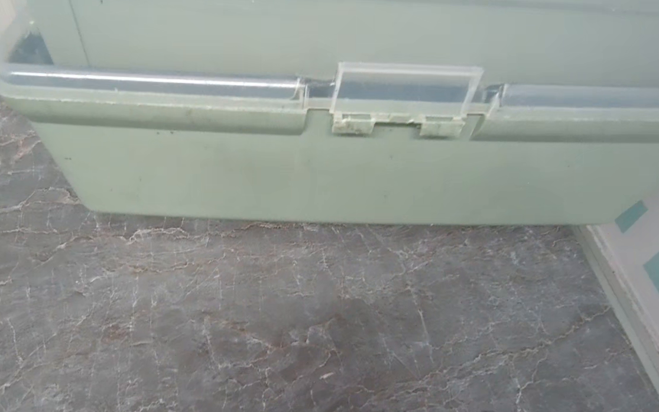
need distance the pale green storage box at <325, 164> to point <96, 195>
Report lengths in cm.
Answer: Just about 15.8 cm.
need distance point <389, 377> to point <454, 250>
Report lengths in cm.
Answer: Just about 11.0 cm.
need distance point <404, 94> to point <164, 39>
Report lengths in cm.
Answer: Just about 12.4 cm.
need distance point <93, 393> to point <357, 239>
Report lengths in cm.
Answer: Just about 19.7 cm.
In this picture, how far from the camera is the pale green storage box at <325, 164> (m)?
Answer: The pale green storage box at <325, 164> sits about 0.245 m away.
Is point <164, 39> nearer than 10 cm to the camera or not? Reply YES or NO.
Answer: NO.
